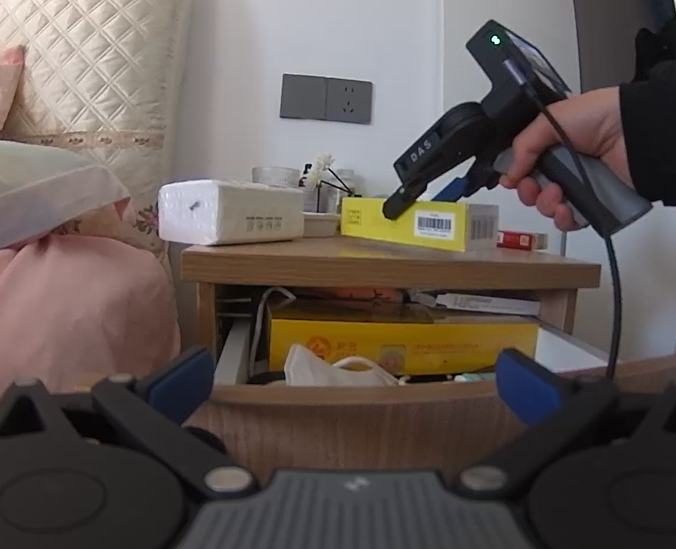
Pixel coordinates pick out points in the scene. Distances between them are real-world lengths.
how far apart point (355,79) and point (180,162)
36.9 cm
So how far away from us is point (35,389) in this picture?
7.9 cm
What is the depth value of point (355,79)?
77.9 cm
